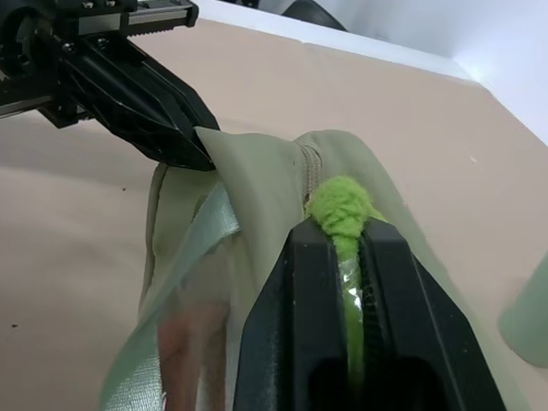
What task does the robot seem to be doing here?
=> It seems to be holding a zippered pouch with one gripper while working its zipper or handling a fuzzy item with the other.
How far apart are the green plush keychain located at x=337, y=206 and the spot at x=426, y=67 in real space, point to point? Give it in m.
=> 0.816
Which is closer to where the photo was taken from, the spot at x=53, y=226 or the spot at x=426, y=67?
=> spot at x=53, y=226
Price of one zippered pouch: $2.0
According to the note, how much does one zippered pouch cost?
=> One zippered pouch costs $2.0.
Report the depth value at the spot at x=68, y=53. Give it in m.
=> 0.167
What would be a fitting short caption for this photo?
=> Robot grippers handling a pouch
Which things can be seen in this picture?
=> There are two black grippers, a green pouch with a zipper and a clear panel, a fuzzy bright green item, a tan surface and part of a pale green object at the right edge.
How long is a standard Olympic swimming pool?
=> 50 metres
If you measured from the camera, would the spot at x=223, y=199 or the green plush keychain located at x=337, y=206 be closer?
=> green plush keychain located at x=337, y=206
